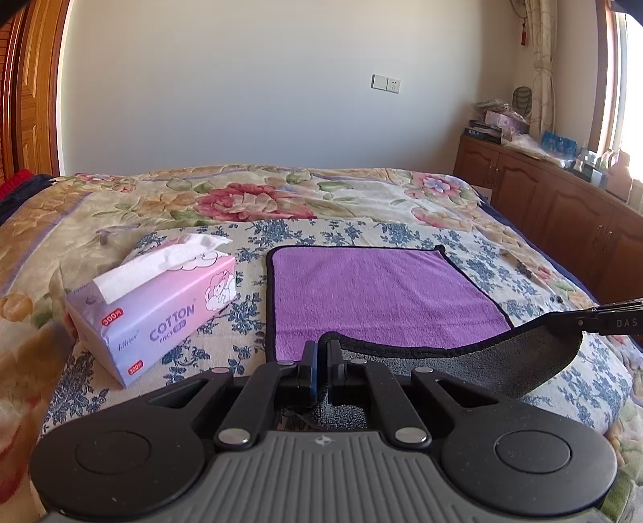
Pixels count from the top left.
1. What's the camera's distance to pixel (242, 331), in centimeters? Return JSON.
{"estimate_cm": 27.5}
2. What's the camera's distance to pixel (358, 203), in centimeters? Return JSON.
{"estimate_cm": 73.2}
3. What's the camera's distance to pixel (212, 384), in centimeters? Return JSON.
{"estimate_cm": 8.3}
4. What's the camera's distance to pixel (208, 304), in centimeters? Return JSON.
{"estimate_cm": 26.5}
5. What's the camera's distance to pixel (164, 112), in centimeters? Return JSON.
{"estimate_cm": 124.1}
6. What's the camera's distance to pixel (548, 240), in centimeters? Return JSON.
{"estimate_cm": 110.7}
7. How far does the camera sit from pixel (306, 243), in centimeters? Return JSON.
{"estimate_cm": 46.4}
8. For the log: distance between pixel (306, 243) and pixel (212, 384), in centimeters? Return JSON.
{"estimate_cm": 39.1}
